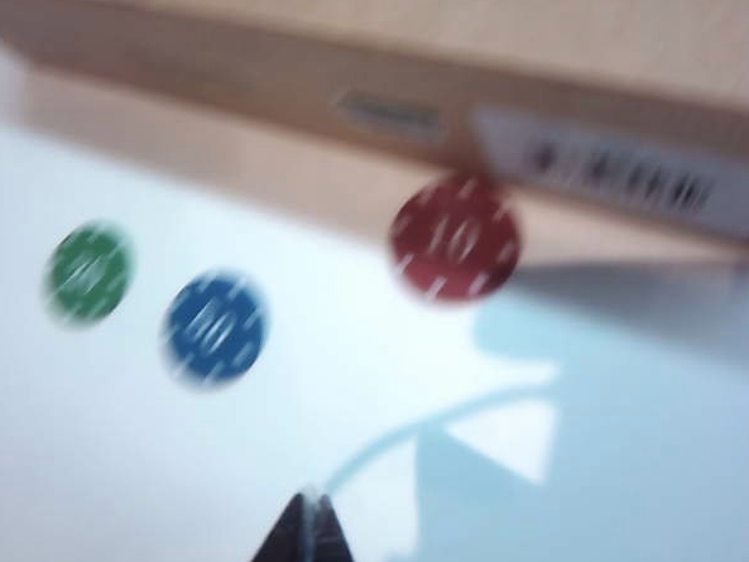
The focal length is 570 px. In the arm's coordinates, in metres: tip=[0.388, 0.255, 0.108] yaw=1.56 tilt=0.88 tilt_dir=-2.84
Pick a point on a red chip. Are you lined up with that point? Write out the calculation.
Red chip: at (454, 235)
Where the gripper would land if lowered straight down: (424, 472)
Gap right in the picture ≈ 0.010 m
Gap up in the picture ≈ 0.066 m
Picture right, in the arm's axes = (cos(yaw), sin(yaw)) = (cos(1.56), sin(1.56)) = (0.011, 1.000)
Picture up, in the arm's axes = (-sin(yaw), cos(yaw)) = (-1.000, 0.011)
Move = gap right × picture right + gap up × picture up = 0.010 × (0.011, 1.000) + 0.066 × (-1.000, 0.011) = (-0.066, 0.011) m
New position = tip + move = (0.388, 0.255) + (-0.066, 0.011) = (0.322, 0.266) m
Distance to move = √((-0.066)² + 0.011²) = 0.067 m
Lined up (within 0.02 m)? 0.067 ≥ 0.02, so no
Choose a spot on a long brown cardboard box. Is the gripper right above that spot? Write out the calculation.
Long brown cardboard box: at (600, 85)
Where the gripper would land if lowered straight down: (424, 472)
Gap right in the picture ≈ 0.050 m
Gap up in the picture ≈ 0.068 m
Picture right, in the arm's axes = (cos(yaw), sin(yaw)) = (cos(1.56), sin(1.56)) = (0.011, 1.000)
Picture up, in the arm's axes = (-sin(yaw), cos(yaw)) = (-1.000, 0.011)
Move = gap right × picture right + gap up × picture up = 0.050 × (0.011, 1.000) + 0.068 × (-1.000, 0.011) = (-0.067, 0.051) m
New position = tip + move = (0.388, 0.255) + (-0.067, 0.051) = (0.321, 0.306) m
Distance to move = √((-0.067)² + 0.051²) = 0.084 m
Lined up (within 0.02 m)? 0.084 ≥ 0.02, so no
